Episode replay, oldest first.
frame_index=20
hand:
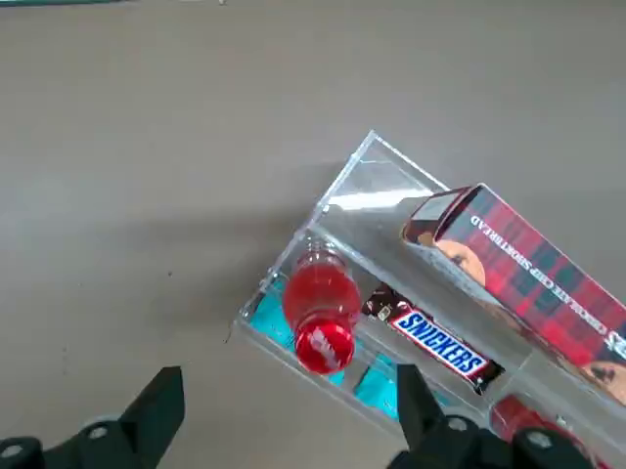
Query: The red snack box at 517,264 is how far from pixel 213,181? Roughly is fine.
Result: I get 325 mm.
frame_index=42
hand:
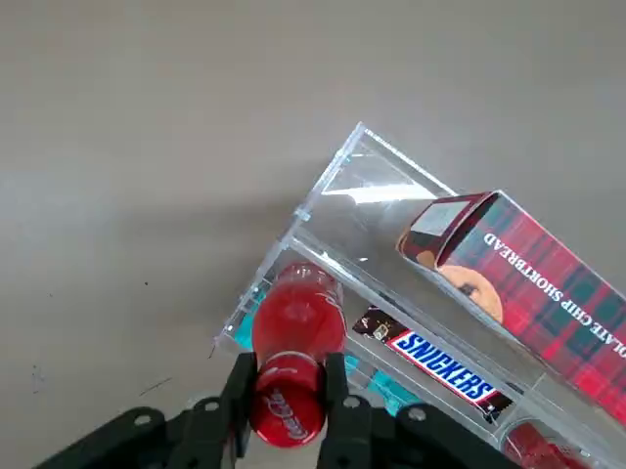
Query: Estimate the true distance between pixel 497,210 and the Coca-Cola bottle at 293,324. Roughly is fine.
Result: It comes to 99 mm.
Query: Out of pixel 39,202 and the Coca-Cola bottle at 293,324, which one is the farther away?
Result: The farther one is pixel 39,202.
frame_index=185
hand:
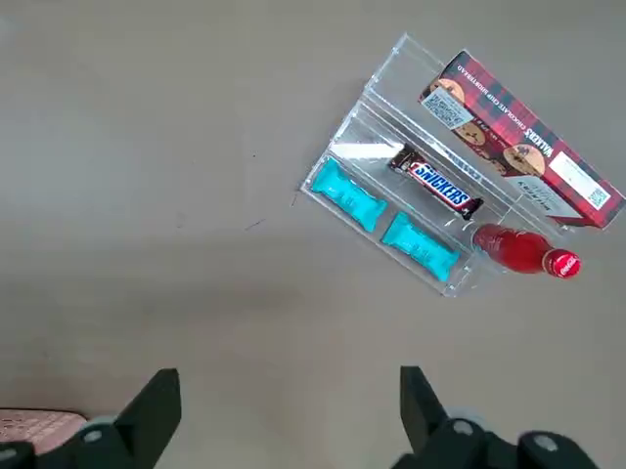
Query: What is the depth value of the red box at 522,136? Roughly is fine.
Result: That's 385 mm.
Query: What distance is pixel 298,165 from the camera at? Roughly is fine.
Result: 625 mm or so.
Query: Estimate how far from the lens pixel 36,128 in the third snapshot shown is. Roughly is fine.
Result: Roughly 625 mm from the viewpoint.
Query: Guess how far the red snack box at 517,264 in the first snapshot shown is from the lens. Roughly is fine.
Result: Somewhere near 193 mm.
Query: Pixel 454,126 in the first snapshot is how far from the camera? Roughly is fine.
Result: I'd estimate 418 mm.
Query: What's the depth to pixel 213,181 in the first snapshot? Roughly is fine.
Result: Estimated at 424 mm.
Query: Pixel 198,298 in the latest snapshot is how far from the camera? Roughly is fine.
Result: Roughly 657 mm from the viewpoint.
